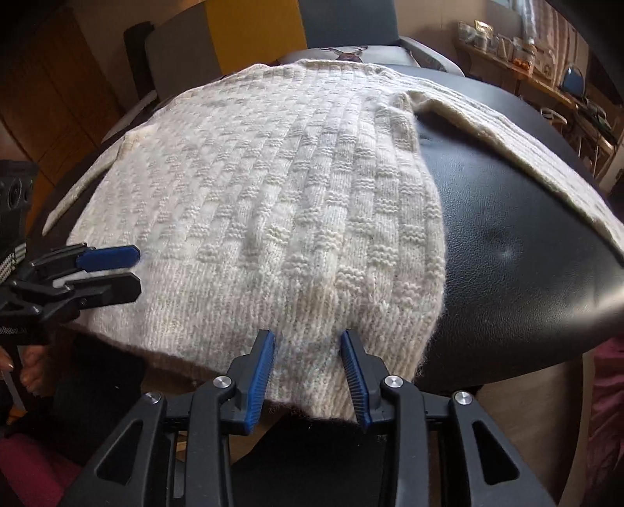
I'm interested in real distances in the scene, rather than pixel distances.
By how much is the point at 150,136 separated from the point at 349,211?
0.37 m

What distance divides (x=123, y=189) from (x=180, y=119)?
16.0cm

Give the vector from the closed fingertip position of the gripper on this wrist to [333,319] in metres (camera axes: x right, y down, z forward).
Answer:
(0.012, -0.012, -0.010)

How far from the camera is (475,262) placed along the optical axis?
13.4cm

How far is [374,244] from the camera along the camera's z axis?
13.0cm

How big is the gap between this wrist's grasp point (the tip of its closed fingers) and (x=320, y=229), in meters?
0.06

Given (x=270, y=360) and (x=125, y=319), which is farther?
(x=125, y=319)

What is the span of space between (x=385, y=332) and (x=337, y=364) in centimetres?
2.9

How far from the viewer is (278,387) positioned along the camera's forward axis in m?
0.12

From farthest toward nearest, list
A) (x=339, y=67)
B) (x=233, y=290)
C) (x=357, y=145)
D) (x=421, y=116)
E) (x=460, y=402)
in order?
(x=339, y=67)
(x=421, y=116)
(x=357, y=145)
(x=233, y=290)
(x=460, y=402)

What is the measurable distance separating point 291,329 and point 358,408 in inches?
2.25

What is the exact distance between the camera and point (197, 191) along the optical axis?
0.585 feet

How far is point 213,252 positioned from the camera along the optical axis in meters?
0.15

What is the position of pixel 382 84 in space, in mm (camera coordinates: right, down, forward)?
(100, -253, 239)

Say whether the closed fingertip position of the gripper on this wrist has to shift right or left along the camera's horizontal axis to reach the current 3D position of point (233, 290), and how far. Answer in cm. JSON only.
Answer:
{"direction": "left", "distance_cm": 4.4}

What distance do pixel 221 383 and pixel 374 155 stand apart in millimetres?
175

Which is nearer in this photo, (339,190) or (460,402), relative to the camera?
(460,402)

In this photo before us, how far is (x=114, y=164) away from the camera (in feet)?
0.85

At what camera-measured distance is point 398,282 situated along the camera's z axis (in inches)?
4.70

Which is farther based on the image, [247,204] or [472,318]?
[247,204]

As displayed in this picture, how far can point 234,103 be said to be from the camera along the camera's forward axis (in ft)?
0.88

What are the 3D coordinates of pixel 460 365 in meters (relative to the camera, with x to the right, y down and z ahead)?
(0.088, 0.055, 0.112)

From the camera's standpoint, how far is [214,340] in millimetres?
125

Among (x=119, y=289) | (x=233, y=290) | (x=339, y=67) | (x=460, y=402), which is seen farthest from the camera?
(x=339, y=67)

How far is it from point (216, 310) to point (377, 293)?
8.9 centimetres

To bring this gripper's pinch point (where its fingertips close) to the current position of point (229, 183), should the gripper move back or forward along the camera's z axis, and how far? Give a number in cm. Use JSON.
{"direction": "forward", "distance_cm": 4.6}

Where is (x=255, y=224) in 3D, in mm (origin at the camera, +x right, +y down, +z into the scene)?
(-34, -30, 148)
